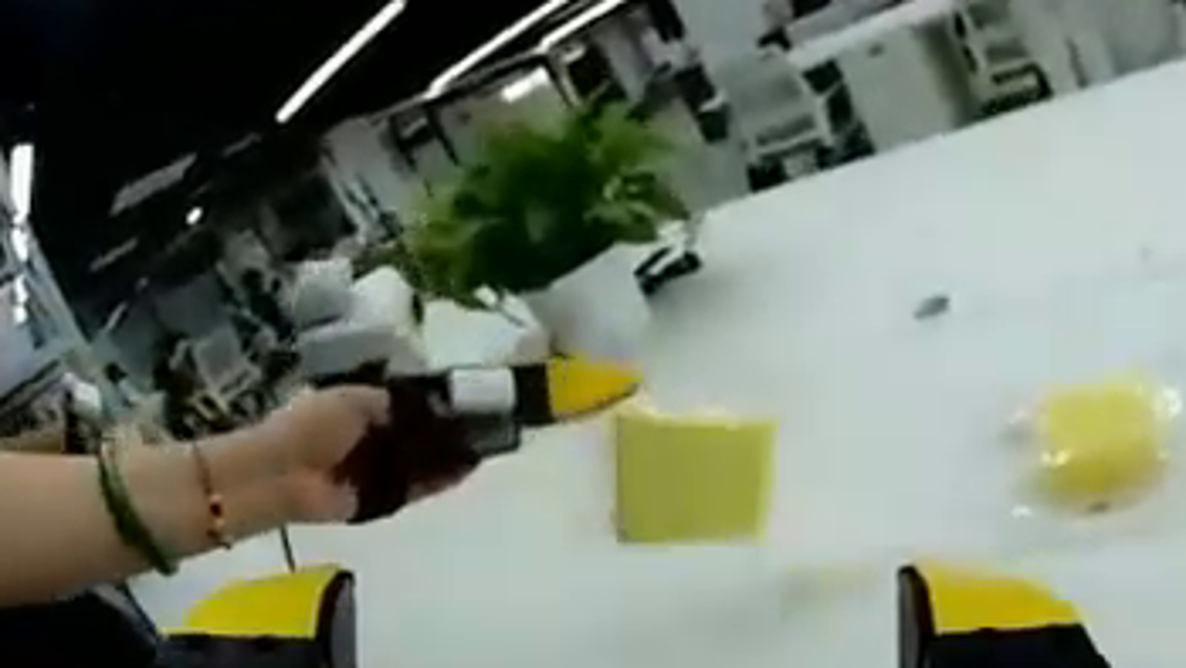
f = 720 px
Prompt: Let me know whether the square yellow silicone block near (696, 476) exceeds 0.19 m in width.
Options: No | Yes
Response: No

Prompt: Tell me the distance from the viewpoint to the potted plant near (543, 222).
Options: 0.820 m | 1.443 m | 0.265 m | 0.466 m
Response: 0.820 m

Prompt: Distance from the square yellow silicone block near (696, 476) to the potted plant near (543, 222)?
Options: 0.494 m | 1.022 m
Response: 0.494 m

